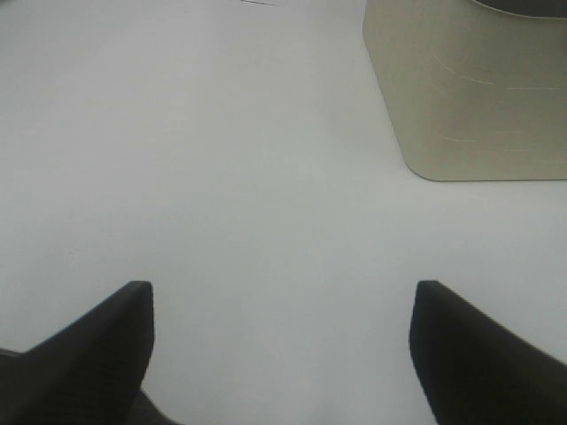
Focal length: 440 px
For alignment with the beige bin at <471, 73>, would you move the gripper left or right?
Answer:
right
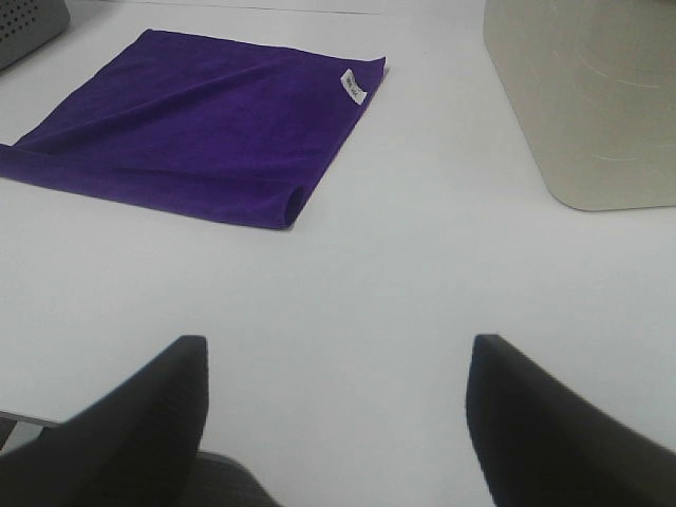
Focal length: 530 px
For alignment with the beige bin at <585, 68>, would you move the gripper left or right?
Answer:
right
